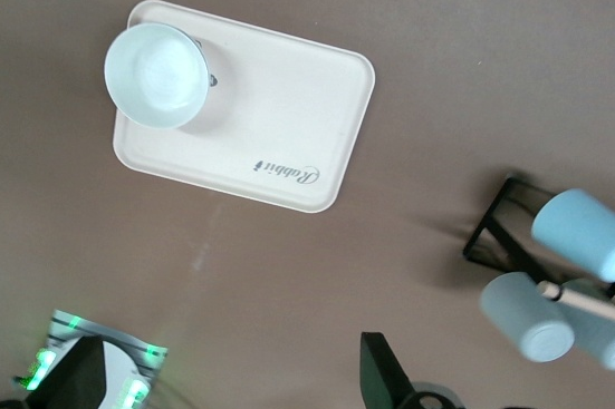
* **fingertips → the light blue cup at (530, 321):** 44.1 cm
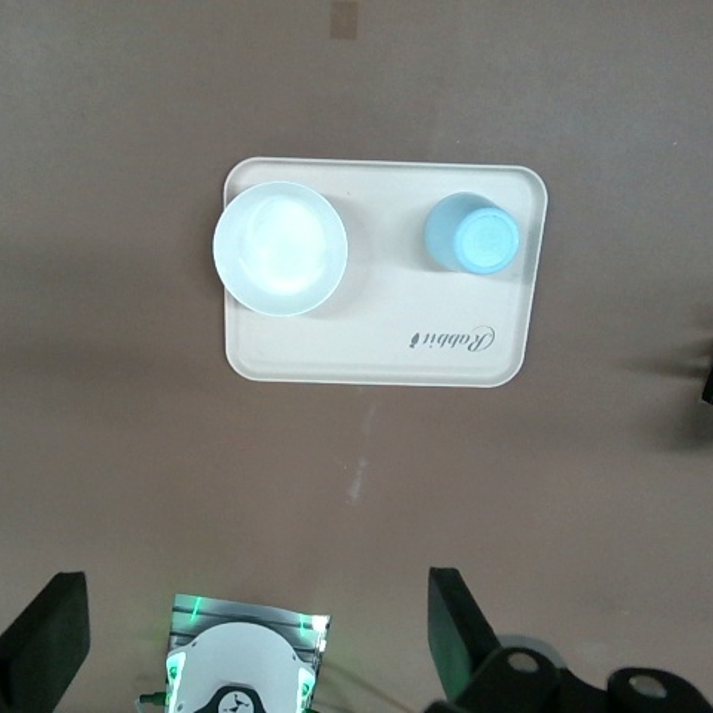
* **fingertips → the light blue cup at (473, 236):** 38.7 cm
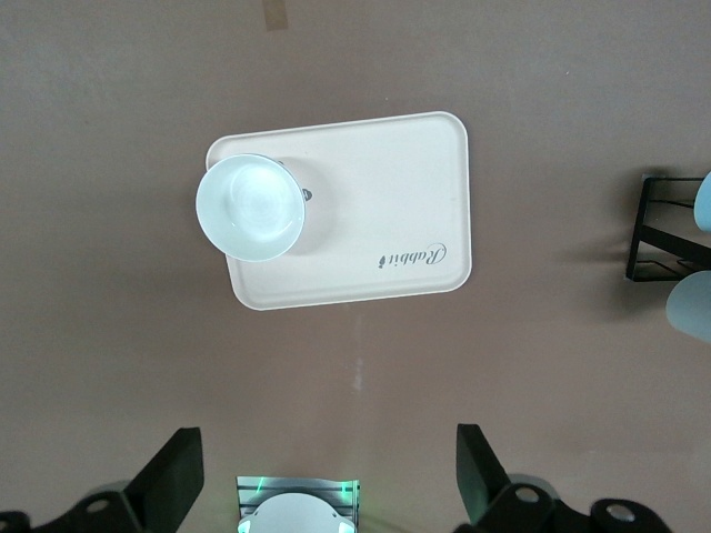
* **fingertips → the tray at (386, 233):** 39.4 cm
